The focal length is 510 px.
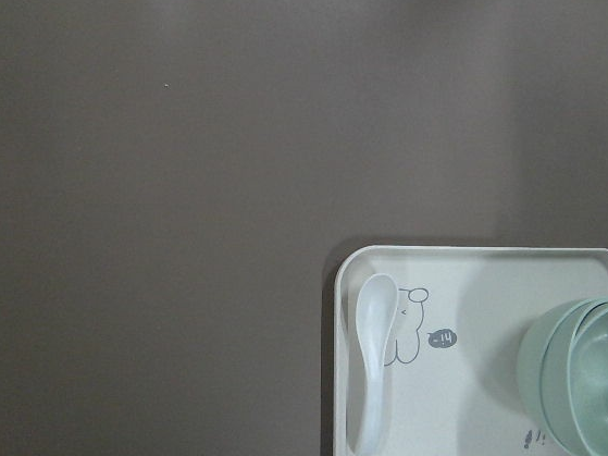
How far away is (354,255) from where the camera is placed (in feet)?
1.298

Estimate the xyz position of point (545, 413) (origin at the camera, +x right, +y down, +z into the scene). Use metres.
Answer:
(0.188, 0.144, 0.390)

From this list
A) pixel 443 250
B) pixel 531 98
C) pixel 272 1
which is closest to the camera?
pixel 272 1

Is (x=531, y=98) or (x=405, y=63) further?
(x=531, y=98)

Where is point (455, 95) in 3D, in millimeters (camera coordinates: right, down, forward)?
(134, -117, 447)

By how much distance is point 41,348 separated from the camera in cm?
33.6

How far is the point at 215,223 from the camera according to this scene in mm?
377

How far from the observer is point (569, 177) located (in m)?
0.485

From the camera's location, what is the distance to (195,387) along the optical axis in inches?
14.42

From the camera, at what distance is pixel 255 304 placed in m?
0.383

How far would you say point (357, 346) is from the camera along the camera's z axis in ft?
1.297

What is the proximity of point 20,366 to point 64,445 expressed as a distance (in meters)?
0.061

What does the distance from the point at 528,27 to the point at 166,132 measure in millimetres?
350

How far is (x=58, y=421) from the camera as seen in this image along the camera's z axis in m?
0.337

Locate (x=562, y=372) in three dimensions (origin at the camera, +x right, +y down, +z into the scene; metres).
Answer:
(0.193, 0.108, 0.374)

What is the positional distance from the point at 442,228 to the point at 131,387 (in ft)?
0.912

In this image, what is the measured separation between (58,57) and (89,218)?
0.366 ft

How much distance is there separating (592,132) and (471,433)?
0.313 meters

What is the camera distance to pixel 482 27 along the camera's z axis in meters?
0.460

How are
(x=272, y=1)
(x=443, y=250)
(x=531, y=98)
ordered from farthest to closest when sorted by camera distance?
1. (x=531, y=98)
2. (x=443, y=250)
3. (x=272, y=1)

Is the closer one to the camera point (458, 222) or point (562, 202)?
point (458, 222)

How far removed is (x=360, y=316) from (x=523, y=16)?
0.324 meters
